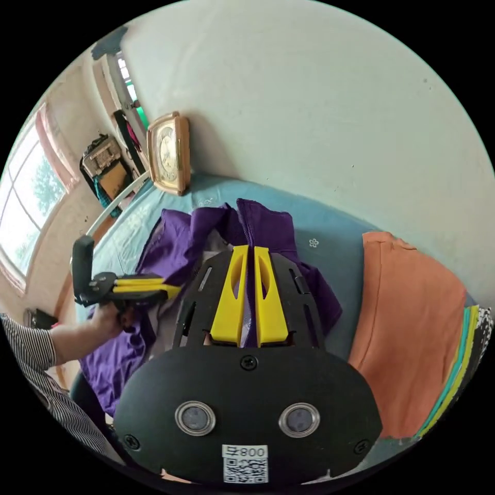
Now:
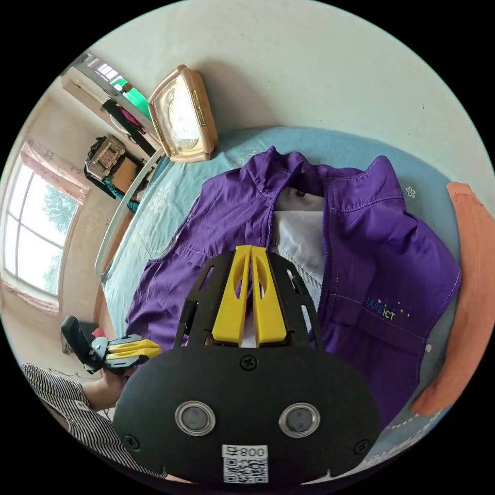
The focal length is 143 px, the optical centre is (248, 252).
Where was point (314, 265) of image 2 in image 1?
hidden
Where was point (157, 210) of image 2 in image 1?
[133, 226]
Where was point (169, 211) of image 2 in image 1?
[141, 230]
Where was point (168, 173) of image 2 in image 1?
[149, 196]
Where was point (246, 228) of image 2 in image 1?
[184, 258]
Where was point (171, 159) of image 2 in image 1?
[155, 184]
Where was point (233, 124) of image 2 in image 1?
[206, 169]
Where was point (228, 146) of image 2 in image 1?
[195, 188]
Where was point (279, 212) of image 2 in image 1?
[203, 252]
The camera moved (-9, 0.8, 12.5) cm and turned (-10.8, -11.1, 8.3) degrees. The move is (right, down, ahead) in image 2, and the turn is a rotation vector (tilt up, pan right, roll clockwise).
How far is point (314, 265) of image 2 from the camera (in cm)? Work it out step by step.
In image 1: hidden, so can't triangulate
Estimated depth ~ 16.0 cm
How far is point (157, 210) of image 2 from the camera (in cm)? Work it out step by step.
In image 1: (133, 226)
Lens distortion: too large to triangulate
Estimated depth ~ 46.7 cm
